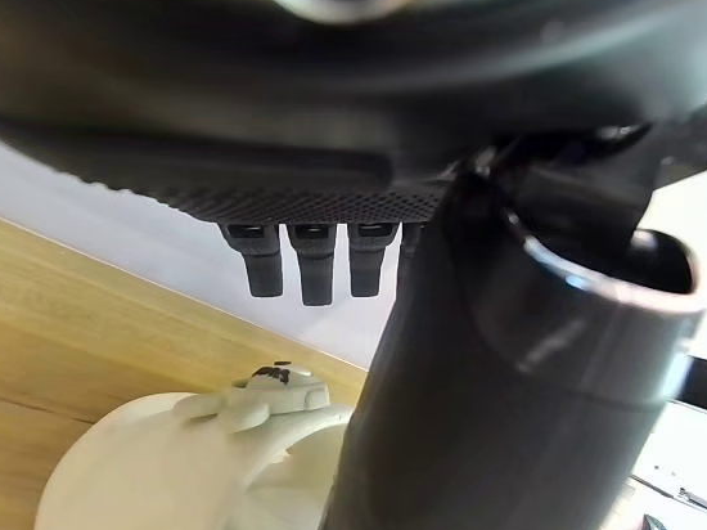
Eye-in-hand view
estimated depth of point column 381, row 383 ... 7 cm
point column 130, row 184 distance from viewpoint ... 6 cm
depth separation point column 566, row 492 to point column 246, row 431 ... 8 cm
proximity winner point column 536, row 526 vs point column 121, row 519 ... Point column 536, row 526
